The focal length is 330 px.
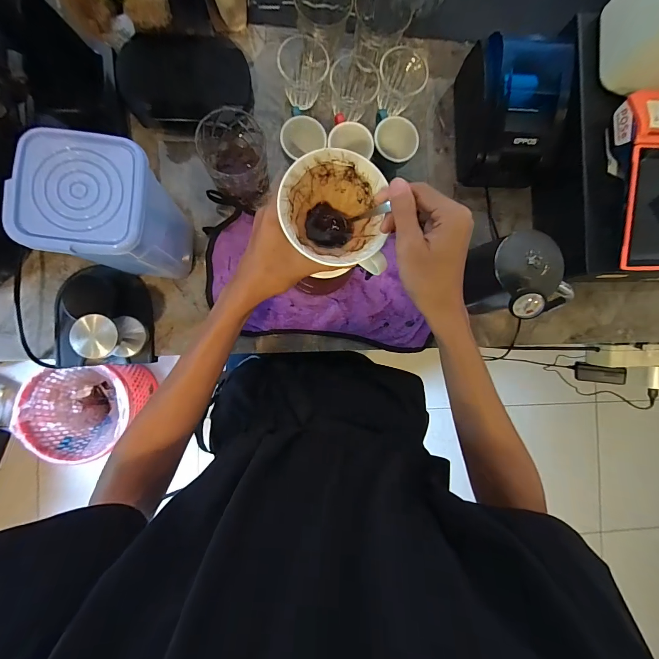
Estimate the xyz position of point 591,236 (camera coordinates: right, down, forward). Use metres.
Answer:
(0.358, -0.128, 0.450)

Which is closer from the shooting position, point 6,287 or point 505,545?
point 505,545

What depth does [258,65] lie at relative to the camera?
499mm

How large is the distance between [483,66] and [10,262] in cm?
70.0

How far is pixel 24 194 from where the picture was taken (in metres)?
0.282

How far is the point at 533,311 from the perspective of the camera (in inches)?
14.83

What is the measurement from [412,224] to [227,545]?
27.3 centimetres

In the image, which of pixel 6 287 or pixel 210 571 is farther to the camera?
pixel 6 287

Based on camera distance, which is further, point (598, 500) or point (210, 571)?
point (598, 500)

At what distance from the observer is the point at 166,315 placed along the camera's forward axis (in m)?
0.478

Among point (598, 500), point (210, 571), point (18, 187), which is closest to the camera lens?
point (210, 571)

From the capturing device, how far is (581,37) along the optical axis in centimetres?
45.0

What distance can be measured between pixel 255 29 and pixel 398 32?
0.217 meters

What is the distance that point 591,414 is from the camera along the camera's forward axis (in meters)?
1.648

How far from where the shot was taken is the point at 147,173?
30.2 centimetres

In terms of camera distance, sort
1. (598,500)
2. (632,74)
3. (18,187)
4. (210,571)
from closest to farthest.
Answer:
(210,571), (18,187), (632,74), (598,500)

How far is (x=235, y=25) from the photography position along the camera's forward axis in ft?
1.604

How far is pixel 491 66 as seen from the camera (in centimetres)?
44.6

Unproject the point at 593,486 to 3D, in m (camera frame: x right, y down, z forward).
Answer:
(1.294, 0.771, 1.610)

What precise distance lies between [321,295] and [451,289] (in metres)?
0.242

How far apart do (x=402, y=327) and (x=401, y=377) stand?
0.077 m

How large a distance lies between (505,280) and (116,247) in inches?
16.58

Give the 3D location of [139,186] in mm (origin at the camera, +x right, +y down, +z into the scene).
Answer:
(-170, -128, 293)
